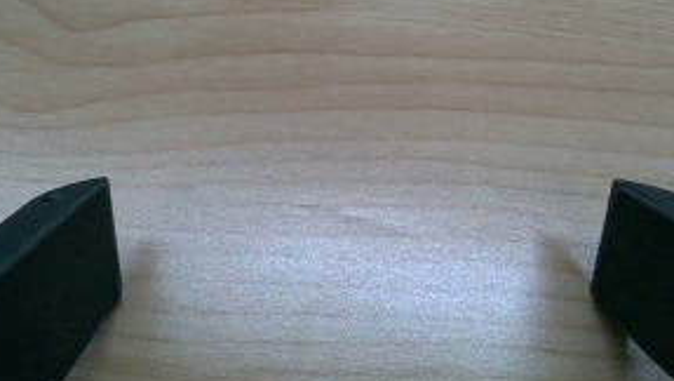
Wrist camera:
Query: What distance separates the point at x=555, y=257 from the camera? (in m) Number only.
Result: 0.107
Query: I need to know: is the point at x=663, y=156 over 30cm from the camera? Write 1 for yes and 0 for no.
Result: 0
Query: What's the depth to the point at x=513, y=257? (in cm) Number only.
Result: 10.6
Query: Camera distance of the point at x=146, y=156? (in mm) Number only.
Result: 113
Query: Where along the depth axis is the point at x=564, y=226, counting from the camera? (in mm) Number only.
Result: 110
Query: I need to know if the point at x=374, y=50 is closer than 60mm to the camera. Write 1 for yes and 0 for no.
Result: 0
